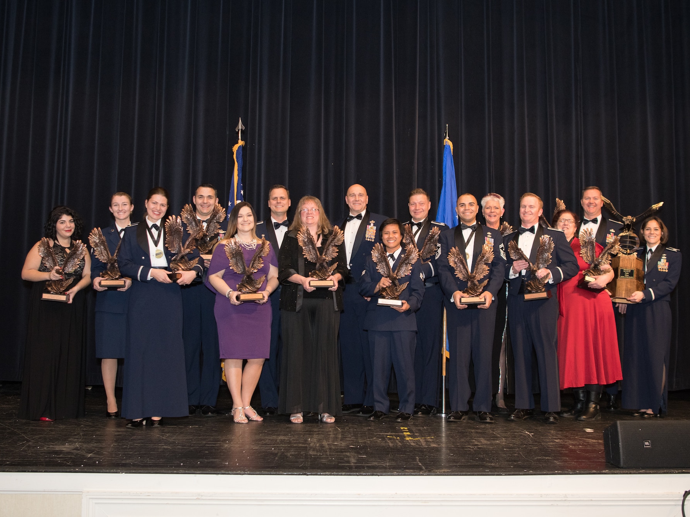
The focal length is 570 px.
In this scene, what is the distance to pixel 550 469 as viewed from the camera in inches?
119

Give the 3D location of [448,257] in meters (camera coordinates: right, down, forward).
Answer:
(0.84, -0.01, 4.58)

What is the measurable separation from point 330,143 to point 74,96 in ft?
10.4

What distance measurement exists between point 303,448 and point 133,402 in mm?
1497

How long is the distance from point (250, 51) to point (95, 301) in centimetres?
347

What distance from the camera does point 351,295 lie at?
492 centimetres

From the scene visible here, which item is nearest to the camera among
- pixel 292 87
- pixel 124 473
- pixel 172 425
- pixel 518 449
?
pixel 124 473

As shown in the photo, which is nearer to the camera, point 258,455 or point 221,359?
point 258,455

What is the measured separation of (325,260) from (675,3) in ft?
20.0

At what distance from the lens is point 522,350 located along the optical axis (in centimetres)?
460

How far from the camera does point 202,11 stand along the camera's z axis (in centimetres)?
700

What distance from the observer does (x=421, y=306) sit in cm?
495

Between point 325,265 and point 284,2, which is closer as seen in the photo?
point 325,265

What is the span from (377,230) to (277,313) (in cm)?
114

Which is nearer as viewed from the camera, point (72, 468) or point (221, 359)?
point (72, 468)

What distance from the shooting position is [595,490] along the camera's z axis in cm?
304

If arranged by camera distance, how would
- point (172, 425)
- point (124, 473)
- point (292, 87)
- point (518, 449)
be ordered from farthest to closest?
point (292, 87), point (172, 425), point (518, 449), point (124, 473)

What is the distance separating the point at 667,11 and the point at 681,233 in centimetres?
282

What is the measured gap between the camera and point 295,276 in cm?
434

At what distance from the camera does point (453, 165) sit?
6.51 metres

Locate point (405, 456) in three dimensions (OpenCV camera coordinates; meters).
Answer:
(0.35, 1.15, 3.29)

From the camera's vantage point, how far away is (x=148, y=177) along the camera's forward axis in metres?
6.89

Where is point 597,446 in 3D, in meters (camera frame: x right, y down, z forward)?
(1.62, 1.21, 3.62)
